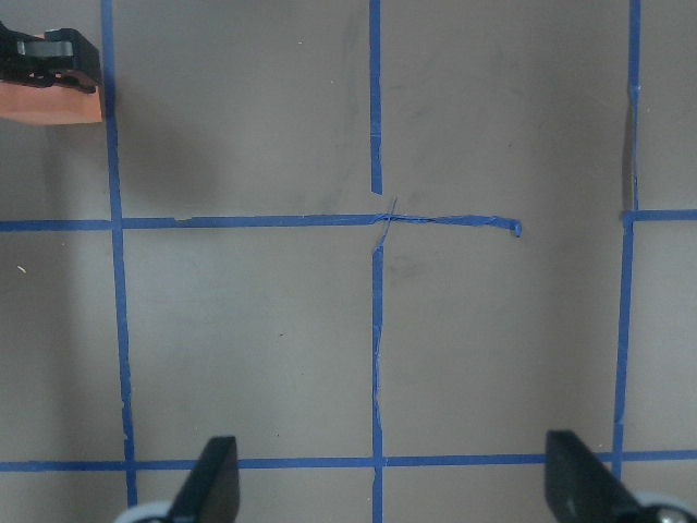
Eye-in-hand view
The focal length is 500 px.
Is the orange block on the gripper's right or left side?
Left!

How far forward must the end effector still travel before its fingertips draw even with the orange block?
About 0.263 m along the axis.

